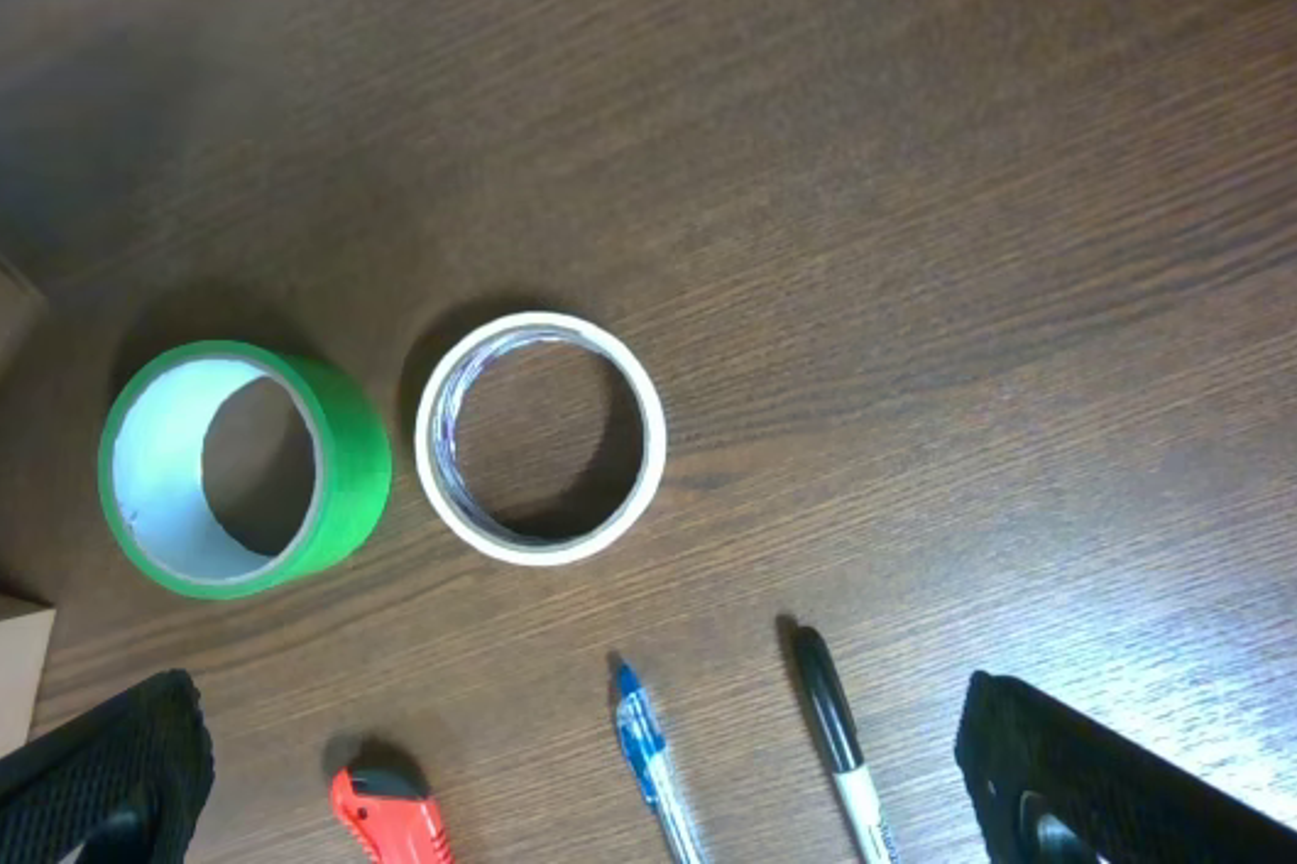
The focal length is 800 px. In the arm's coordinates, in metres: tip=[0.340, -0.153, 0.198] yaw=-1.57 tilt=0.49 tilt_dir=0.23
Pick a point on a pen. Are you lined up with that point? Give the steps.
Pen: pixel (642, 742)
Spot straight below the gripper: (658, 539)
Gap right in the picture ~ -0.005 m
Gap up in the picture ~ -0.075 m
Picture right, in the arm's axes = (cos(yaw), sin(yaw)) = (cos(-1.57), sin(-1.57)) = (0.001, -1.000)
Picture up, in the arm's axes = (-sin(yaw), cos(yaw)) = (1.000, 0.001)
Move = gap right * picture right + gap up * picture up = -0.005 * (0.001, -1.000) + (-0.075) * (1.000, 0.001) = (-0.075, 0.005) m
New position = tip + move = (0.340, -0.153) + (-0.075, 0.005) = (0.265, -0.148) m
Distance to move = sqrt((-0.075)**2 + 0.005**2) = 0.075 m
Lined up (within 0.02 m)? 0.075 >= 0.02, so no
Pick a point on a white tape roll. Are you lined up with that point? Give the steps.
White tape roll: pixel (524, 329)
Spot straight below the gripper: (658, 539)
Gap right in the picture ~ -0.048 m
Gap up in the picture ~ 0.077 m
Picture right, in the arm's axes = (cos(yaw), sin(yaw)) = (cos(-1.57), sin(-1.57)) = (0.001, -1.000)
Picture up, in the arm's axes = (-sin(yaw), cos(yaw)) = (1.000, 0.001)
Move = gap right * picture right + gap up * picture up = -0.048 * (0.001, -1.000) + 0.077 * (1.000, 0.001) = (0.077, 0.048) m
New position = tip + move = (0.340, -0.153) + (0.077, 0.048) = (0.417, -0.105) m
Distance to move = sqrt(0.077**2 + 0.048**2) = 0.091 m
Lined up (within 0.02 m)? 0.091 >= 0.02, so no
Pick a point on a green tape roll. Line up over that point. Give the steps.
Green tape roll: pixel (165, 525)
Spot straight below the gripper: (658, 539)
Gap right in the picture ~ -0.182 m
Gap up in the picture ~ 0.004 m
Picture right, in the arm's axes = (cos(yaw), sin(yaw)) = (cos(-1.57), sin(-1.57)) = (0.001, -1.000)
Picture up, in the arm's axes = (-sin(yaw), cos(yaw)) = (1.000, 0.001)
Move = gap right * picture right + gap up * picture up = -0.182 * (0.001, -1.000) + 0.004 * (1.000, 0.001) = (0.004, 0.182) m
New position = tip + move = (0.340, -0.153) + (0.004, 0.182) = (0.344, 0.029) m
Distance to move = sqrt(0.004**2 + 0.182**2) = 0.182 m
Lined up before the move (within 0.02 m)? 0.182 >= 0.02, so no
